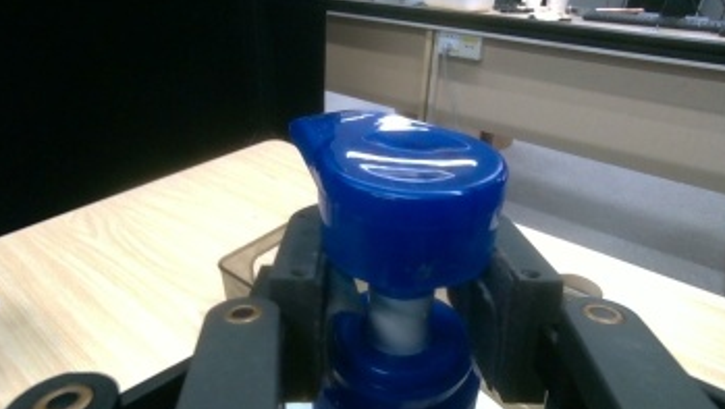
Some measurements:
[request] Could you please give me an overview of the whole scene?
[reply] A glossy blue pump top sits between the dark fingers of a gripper, above a pale table with a brownish tray behind it. A large black area fills the upper left, while a long bench with a wall socket below its top and various items on it runs across the background at the right.
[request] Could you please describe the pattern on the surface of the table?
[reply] The tabletop has a light wood-grain pattern.
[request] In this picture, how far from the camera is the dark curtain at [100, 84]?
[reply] Approx. 4.0 feet.
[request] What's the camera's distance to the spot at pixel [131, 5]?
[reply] Approx. 4.0 feet.
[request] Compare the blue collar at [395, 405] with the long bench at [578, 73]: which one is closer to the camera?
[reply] The blue collar.
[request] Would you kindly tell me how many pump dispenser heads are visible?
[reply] Just one.
